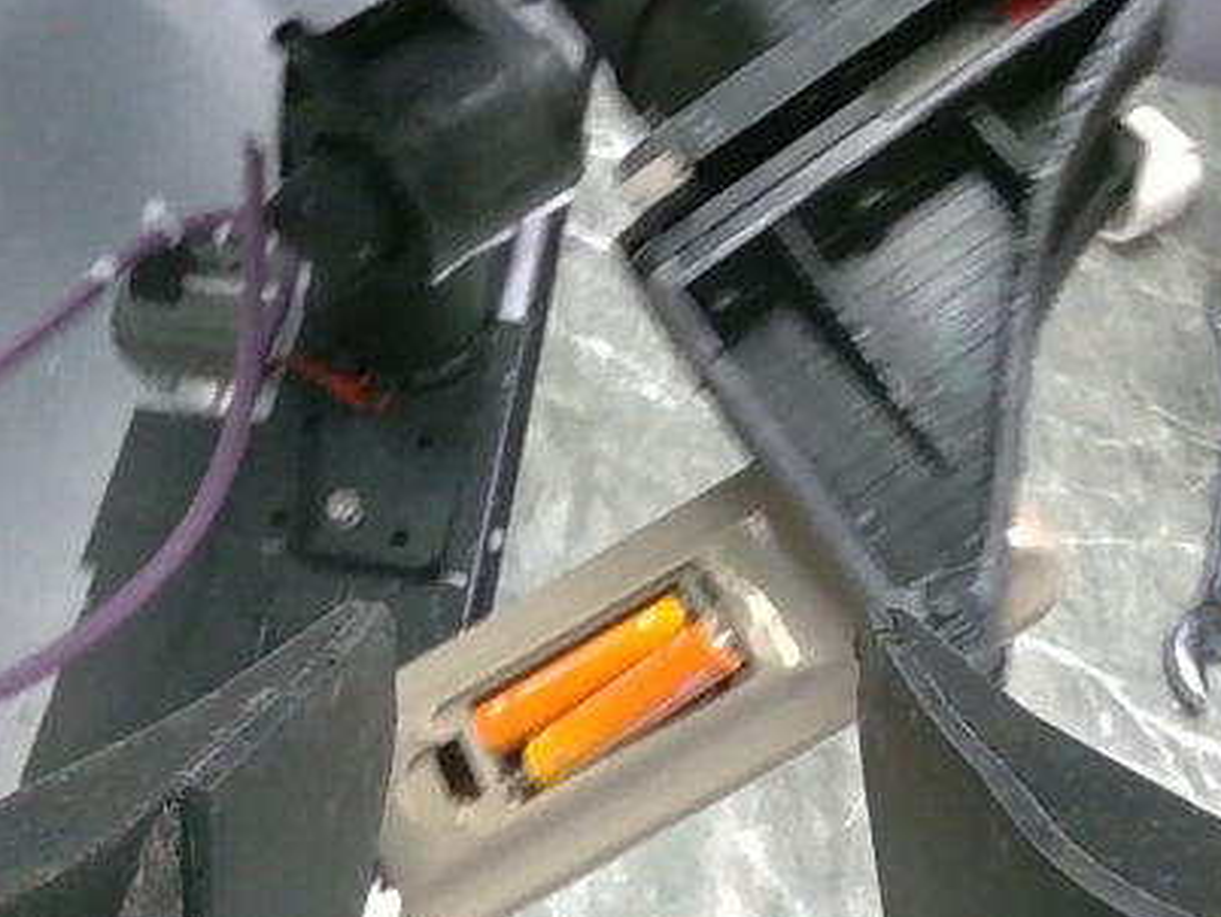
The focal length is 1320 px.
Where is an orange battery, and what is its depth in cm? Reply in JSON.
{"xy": [526, 705], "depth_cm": 22.9}
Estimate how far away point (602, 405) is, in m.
0.500
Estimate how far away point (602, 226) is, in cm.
54.9
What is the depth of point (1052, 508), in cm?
50.6
